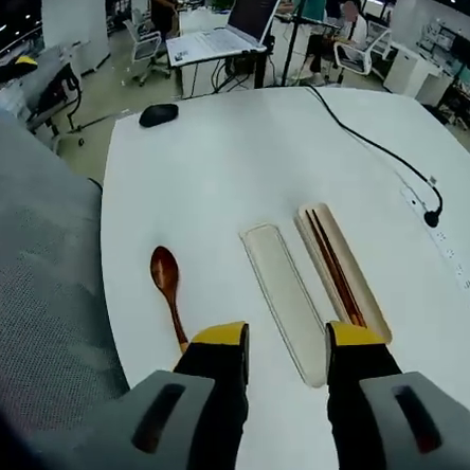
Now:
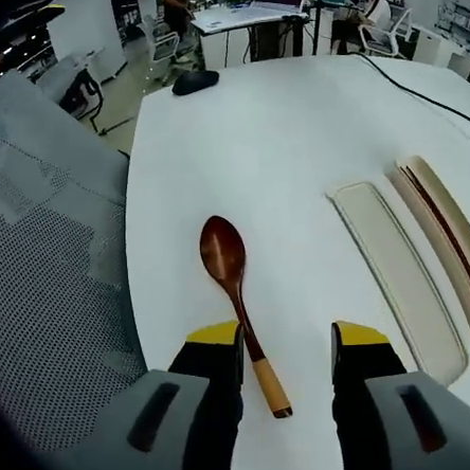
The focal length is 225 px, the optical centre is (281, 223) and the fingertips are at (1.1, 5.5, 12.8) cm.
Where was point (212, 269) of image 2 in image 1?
[156, 281]
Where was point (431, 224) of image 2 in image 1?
[319, 261]
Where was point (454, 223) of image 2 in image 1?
[344, 260]
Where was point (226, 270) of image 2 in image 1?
[164, 282]
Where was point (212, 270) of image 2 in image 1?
[156, 282]
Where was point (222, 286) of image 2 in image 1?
[163, 293]
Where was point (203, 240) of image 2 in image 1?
[152, 263]
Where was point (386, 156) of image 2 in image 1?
[297, 201]
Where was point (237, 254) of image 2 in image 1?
[173, 273]
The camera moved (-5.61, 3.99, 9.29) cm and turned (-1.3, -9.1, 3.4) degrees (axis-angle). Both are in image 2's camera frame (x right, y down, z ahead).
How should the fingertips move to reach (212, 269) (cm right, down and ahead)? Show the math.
Same point in image 1: (156, 281)
Lens distortion: too large to triangulate
Estimated depth: about 18.3 cm
Right of the camera: about -5.9 cm
Down from the camera: about 3.9 cm
From the fingertips = (right, down, depth) - fingertips = (-5.9, 3.9, 18.3) - (1.1, 5.5, 12.8) = (-7.0, -1.6, 5.5) cm
If I closed now, would that point be between the fingertips? no
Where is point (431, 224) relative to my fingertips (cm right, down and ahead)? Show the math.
Same point in image 1: (319, 261)
Lens distortion: too large to triangulate
Estimated depth: about 19.9 cm
Right of the camera: about 15.8 cm
Down from the camera: about 0.1 cm
From the fingertips = (right, down, depth) - fingertips = (15.8, 0.1, 19.9) - (1.1, 5.5, 12.8) = (14.7, -5.4, 7.1) cm
If I closed now, would that point be between the fingertips? no
